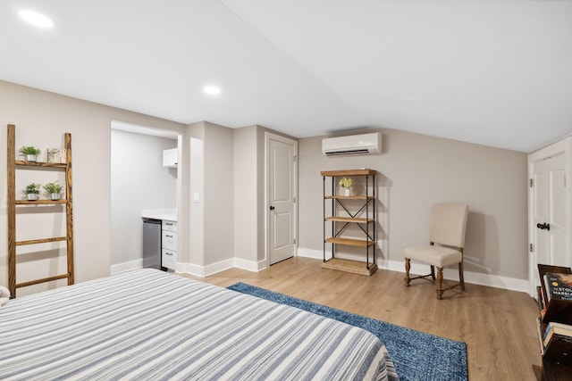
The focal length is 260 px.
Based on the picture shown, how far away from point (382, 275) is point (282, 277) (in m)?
1.44

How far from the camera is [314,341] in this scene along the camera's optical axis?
43.1 inches

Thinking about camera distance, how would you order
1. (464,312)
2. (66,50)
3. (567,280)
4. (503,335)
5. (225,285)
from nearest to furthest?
(567,280), (66,50), (503,335), (464,312), (225,285)

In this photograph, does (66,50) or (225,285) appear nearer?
(66,50)

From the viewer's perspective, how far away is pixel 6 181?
7.41 feet

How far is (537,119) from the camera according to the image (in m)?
1.94

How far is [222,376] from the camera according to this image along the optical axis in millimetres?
866

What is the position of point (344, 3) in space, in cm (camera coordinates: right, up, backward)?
(27, 86, -120)

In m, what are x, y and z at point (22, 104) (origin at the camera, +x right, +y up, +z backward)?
(-2.40, 0.78, -2.37)

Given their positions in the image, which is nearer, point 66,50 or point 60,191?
point 66,50

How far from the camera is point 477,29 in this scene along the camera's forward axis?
1149mm

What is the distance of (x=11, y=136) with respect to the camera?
2.21 metres

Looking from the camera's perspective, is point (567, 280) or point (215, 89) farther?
point (215, 89)

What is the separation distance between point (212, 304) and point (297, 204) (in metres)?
3.50

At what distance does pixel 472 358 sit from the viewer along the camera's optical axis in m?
1.90

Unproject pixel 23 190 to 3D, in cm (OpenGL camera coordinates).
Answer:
(-239, 0, -237)

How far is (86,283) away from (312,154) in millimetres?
3726

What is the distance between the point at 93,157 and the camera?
2.83m

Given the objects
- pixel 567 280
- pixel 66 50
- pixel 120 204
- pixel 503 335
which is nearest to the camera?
pixel 567 280

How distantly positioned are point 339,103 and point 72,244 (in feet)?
10.2

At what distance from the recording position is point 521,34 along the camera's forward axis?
43.1 inches

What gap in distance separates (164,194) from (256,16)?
391 centimetres

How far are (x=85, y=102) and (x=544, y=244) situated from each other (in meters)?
4.94
